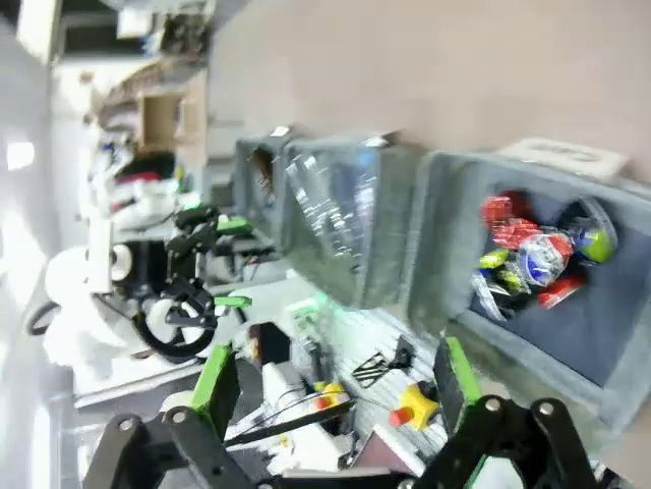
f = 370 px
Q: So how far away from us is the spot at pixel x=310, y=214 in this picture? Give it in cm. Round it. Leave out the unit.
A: 69
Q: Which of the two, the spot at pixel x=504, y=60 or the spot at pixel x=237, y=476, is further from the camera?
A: spot at pixel x=504, y=60
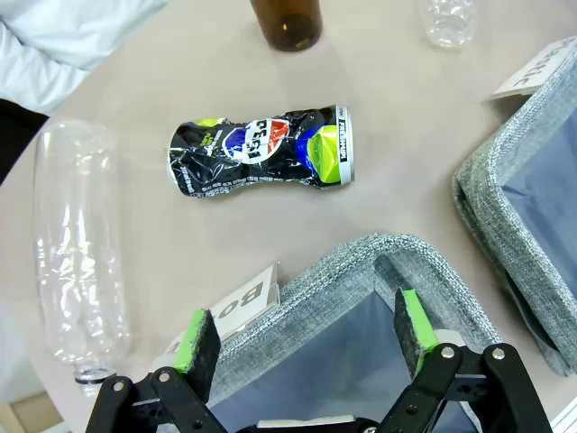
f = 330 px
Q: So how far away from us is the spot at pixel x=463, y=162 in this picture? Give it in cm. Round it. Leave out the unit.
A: 23
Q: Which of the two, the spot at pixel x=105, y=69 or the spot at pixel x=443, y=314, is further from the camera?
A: spot at pixel x=105, y=69
